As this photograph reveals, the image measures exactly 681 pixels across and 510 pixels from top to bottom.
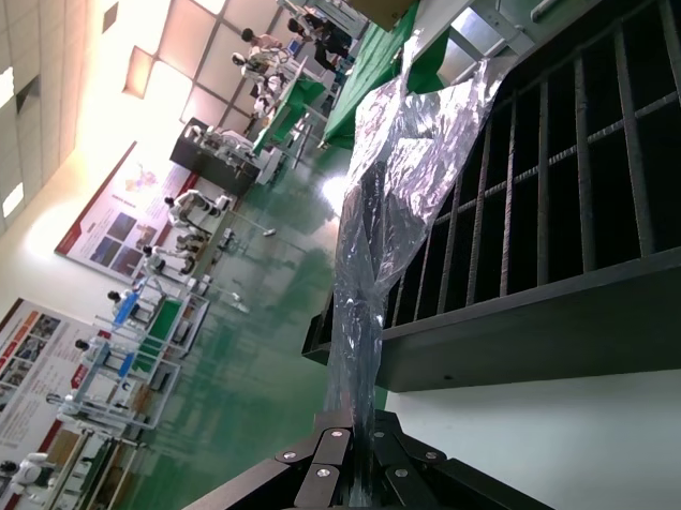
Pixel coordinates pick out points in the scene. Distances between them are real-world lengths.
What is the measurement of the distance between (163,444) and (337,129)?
4.623m

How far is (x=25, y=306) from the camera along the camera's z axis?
6.016 metres

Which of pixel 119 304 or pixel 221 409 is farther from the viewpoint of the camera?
pixel 119 304

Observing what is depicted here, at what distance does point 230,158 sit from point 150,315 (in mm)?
2665

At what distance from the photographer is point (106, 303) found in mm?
6386

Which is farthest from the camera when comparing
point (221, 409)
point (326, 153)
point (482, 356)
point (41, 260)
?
point (41, 260)

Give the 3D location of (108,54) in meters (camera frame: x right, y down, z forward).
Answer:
(-3.677, -3.191, 6.559)

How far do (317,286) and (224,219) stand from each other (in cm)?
193.0

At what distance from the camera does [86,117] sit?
22.435 ft

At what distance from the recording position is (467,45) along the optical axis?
2.408 m

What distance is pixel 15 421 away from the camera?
5.601 meters

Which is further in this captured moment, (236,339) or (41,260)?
(41,260)

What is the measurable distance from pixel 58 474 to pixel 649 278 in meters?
6.811

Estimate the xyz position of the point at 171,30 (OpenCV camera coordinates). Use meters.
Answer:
(-2.743, -3.638, 6.705)

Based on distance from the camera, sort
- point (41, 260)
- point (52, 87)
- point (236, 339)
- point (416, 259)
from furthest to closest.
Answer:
1. point (41, 260)
2. point (52, 87)
3. point (236, 339)
4. point (416, 259)

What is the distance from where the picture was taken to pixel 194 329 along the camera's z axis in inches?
242.28

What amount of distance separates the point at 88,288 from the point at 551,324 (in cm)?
726.3

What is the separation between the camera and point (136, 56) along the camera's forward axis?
7.041m

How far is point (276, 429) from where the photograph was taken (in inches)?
106.07

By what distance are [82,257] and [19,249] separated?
0.849 m

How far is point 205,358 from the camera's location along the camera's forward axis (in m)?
5.205

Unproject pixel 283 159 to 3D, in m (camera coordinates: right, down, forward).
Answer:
(-0.912, -1.541, 6.750)
